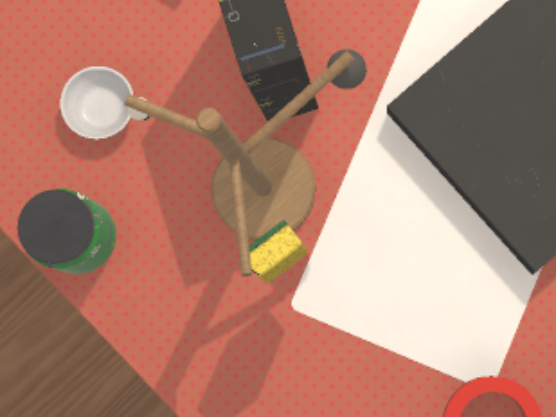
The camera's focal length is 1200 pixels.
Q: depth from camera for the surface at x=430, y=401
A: 1.36 metres
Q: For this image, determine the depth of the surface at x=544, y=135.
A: 1.34 metres
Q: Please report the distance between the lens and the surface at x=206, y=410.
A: 1.39 metres
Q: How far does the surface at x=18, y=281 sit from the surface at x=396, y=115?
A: 1.12 metres
